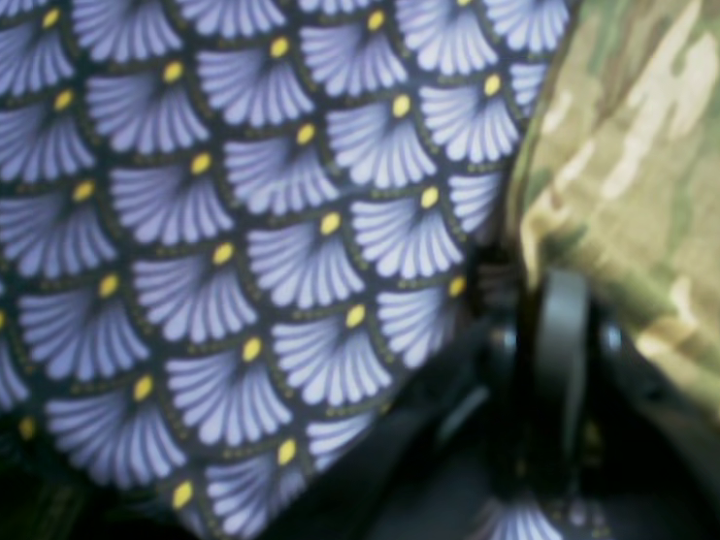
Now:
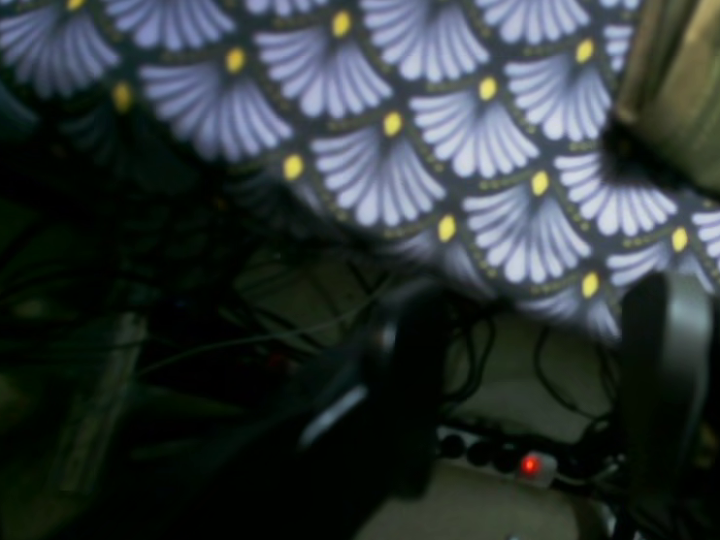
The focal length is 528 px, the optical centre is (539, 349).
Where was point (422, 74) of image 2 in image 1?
[293, 301]
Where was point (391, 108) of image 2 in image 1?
[253, 333]
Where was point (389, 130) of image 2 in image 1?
[247, 355]
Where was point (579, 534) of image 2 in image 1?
out of view
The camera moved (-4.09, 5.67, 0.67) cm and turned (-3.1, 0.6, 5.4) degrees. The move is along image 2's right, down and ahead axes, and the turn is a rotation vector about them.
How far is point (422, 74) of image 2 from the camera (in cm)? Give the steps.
Same point in image 1: (293, 301)
Lens distortion: small
With the camera's turn undone = (293, 301) rotated by (3.1, -0.6, -5.4) degrees = (280, 296)
Shift in y = 296 - 74 = 222 px
Pixels from centre = 296 - 349 = -53 px
Depth = (focal length * move down - pixels from centre * move ahead) / shift = (528 * 5.67 - (-53) * 0.67) / 222 = (2993.76 - (-35.51)) / 222 = 3029.27 / 222 = 13.6 cm
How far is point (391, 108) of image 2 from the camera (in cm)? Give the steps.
Same point in image 1: (253, 333)
Lens distortion: small
With the camera's turn undone = (253, 333) rotated by (3.1, -0.6, -5.4) degrees = (244, 332)
Shift in y = 332 - 108 = 224 px
Pixels from centre = 332 - 349 = -17 px
Depth = (focal length * move down - pixels from centre * move ahead) / shift = (528 * 5.67 - (-17) * 0.67) / 224 = (2993.76 - (-11.39)) / 224 = 3005.15 / 224 = 13.4 cm
